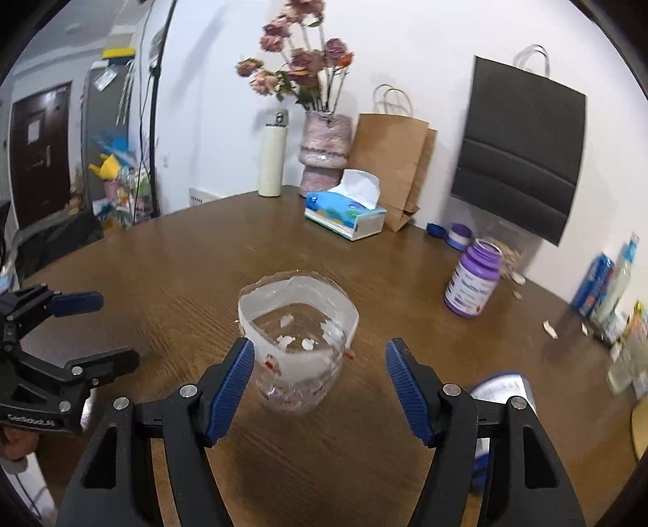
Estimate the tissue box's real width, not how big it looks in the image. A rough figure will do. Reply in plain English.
A gripper closing on the tissue box needs an opening of about 0.07 m.

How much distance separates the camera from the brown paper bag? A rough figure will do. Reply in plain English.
The camera sees the brown paper bag at a depth of 0.49 m.

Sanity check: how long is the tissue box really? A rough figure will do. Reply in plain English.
End to end, the tissue box spans about 0.16 m.

